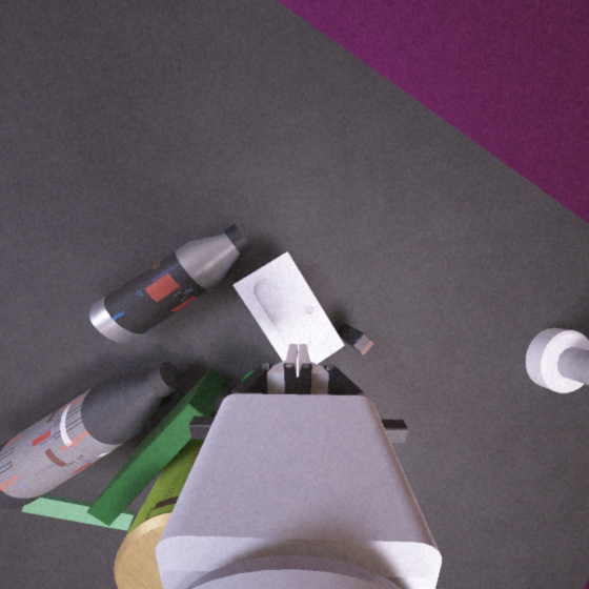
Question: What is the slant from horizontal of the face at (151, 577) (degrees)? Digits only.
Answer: 0

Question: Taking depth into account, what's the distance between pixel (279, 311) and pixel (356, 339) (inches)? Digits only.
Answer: 3.3

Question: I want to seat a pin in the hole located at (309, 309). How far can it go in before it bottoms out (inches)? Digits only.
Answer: 0.2

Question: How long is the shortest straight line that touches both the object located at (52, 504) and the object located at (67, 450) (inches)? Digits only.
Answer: 1.8

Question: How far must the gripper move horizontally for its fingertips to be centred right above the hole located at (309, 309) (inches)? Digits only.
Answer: 1.4

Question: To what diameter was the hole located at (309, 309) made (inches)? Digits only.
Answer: 0.4

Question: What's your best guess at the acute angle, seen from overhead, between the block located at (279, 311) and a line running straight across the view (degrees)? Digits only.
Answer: 58

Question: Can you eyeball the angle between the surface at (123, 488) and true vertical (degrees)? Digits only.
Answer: 90

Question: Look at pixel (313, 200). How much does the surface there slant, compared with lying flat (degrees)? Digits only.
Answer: 0

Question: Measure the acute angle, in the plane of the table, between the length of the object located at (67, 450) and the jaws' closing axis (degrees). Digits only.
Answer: 32

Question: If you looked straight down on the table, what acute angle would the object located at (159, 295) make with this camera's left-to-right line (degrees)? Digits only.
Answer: 35

